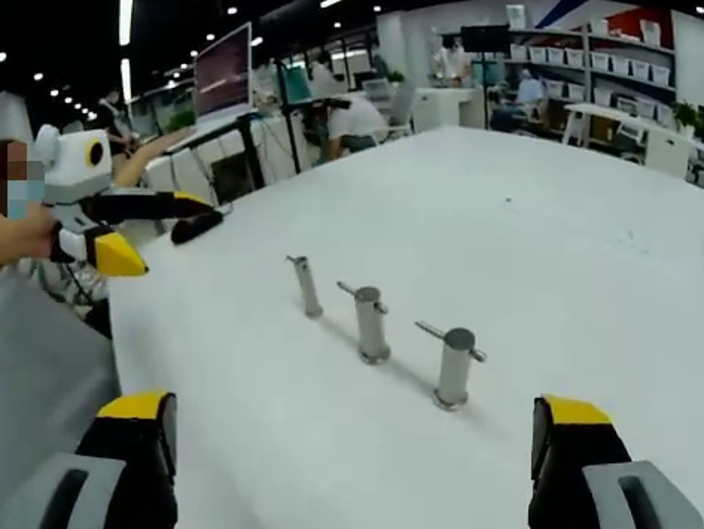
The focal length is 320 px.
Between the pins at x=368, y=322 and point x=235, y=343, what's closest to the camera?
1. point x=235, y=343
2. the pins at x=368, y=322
2.
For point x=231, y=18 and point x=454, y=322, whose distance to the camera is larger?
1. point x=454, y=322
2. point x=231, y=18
2.
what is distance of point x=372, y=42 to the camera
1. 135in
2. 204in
2.
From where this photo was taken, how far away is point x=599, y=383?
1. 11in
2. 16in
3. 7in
3.
